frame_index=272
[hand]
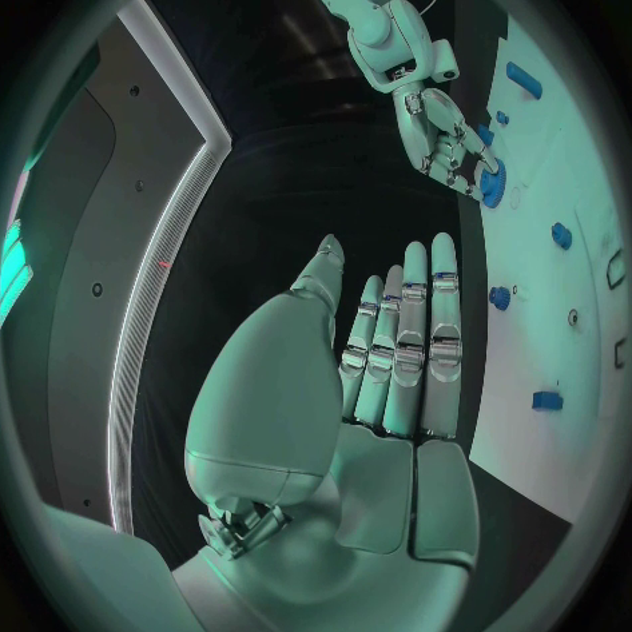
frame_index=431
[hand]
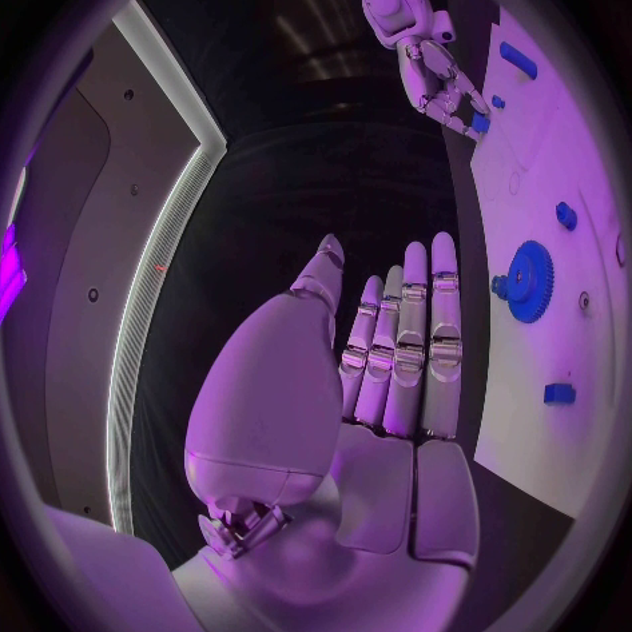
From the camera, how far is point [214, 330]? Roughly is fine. Approximately 71 centimeters
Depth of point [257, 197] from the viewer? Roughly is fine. Approximately 79 centimeters
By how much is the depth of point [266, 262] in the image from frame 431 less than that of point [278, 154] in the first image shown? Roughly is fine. 15 centimeters
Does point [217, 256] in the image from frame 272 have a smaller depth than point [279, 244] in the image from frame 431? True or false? False
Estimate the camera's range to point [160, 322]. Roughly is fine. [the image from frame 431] Approximately 88 centimeters
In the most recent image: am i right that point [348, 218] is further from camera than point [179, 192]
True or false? False
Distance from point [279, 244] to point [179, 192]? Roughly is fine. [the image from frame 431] Approximately 94 centimeters
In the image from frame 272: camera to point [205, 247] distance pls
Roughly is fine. Approximately 88 centimeters
